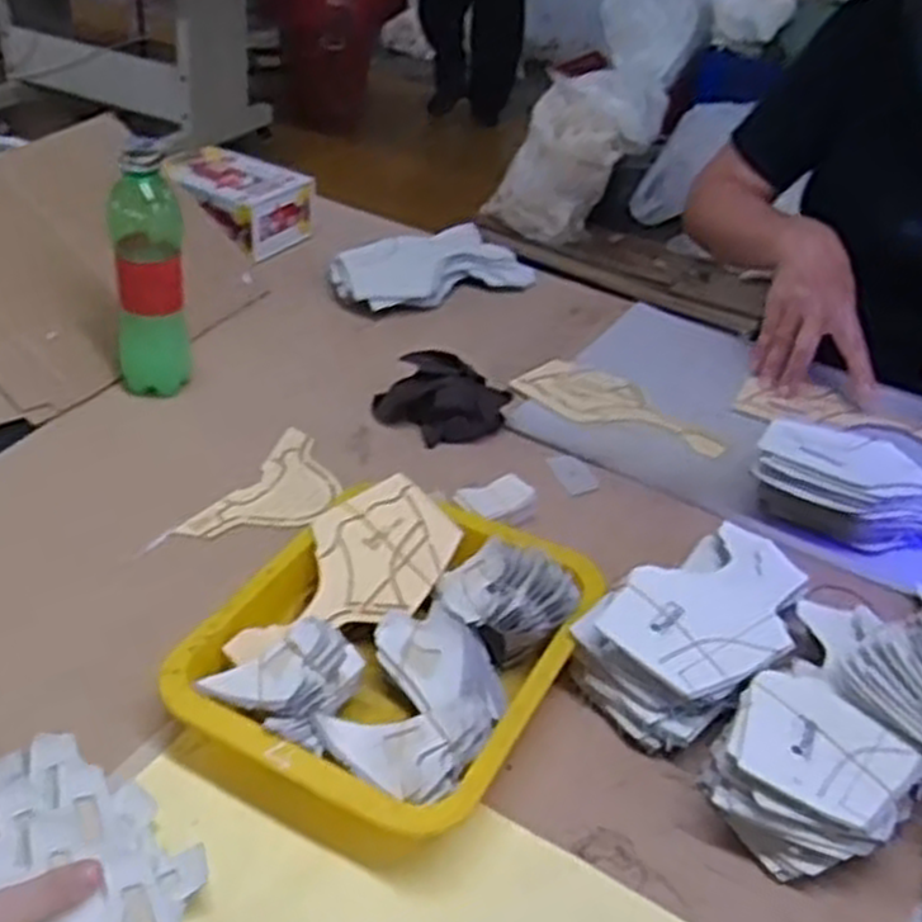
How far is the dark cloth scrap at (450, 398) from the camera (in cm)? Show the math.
Edge pixels: (401, 357), (502, 426)
True size ≈ 10.6 cm
Apparent size = √((502 − 401)² + (426 − 357)²) = 122 px
Focal length ≈ 1000 px
Distance from the camera = focal length × true size ÷ apparent size = 1000 × 10.6 ÷ 122 = 86.9 cm
